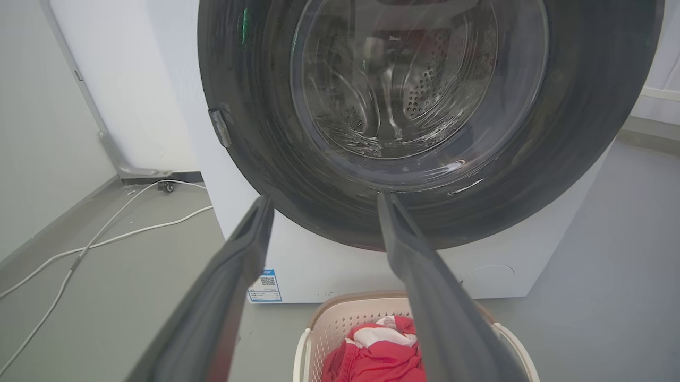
From where the picture was taken, point (469, 33) is about 31.9 centimeters away.
Seen from the camera, point (311, 178) lies at a depth of 36.5 centimeters.
In camera coordinates, point (271, 277) has a depth of 51.2 centimeters.
